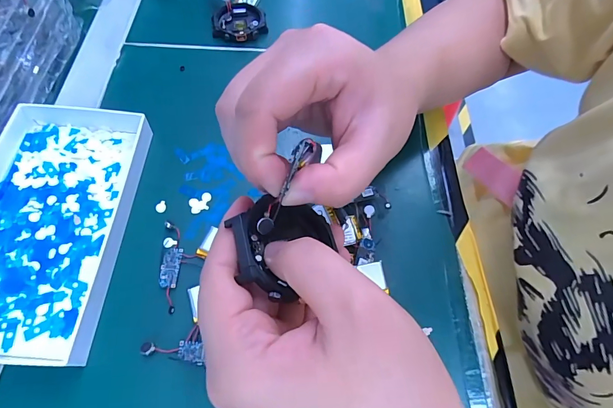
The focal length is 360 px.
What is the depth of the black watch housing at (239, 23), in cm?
36.4
